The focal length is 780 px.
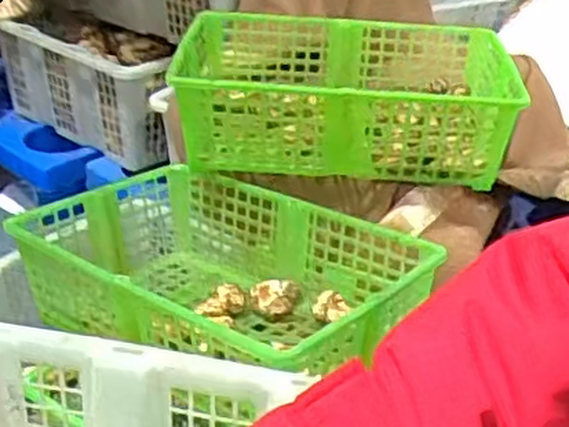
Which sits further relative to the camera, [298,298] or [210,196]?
[210,196]

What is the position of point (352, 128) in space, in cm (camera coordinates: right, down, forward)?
(6.5, -8.1, 74.3)

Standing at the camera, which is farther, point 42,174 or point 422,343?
point 42,174

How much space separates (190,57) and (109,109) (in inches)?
9.82

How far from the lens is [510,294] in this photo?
1.088ft

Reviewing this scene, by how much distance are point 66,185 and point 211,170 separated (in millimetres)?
439

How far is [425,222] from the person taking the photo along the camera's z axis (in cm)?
77.7

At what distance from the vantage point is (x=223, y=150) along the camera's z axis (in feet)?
2.560

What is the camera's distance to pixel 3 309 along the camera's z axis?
860mm

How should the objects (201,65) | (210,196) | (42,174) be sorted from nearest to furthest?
(210,196)
(201,65)
(42,174)

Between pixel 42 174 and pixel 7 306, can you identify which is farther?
pixel 42 174

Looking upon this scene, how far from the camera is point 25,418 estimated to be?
54.0cm

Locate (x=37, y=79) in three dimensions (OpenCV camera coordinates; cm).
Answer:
(-36.1, -19.7, 115.9)

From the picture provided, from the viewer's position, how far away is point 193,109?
2.407 ft

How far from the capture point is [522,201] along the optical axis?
1009mm

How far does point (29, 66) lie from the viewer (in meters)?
1.151

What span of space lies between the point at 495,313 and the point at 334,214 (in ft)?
1.264

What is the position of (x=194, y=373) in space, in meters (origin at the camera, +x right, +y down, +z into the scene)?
(-0.056, 0.100, 0.488)

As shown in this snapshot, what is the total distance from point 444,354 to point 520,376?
34 mm

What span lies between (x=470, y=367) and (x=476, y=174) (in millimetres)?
456

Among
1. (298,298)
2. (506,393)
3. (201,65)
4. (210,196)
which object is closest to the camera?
(506,393)

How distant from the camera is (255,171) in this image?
785 mm

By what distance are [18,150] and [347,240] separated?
0.638m
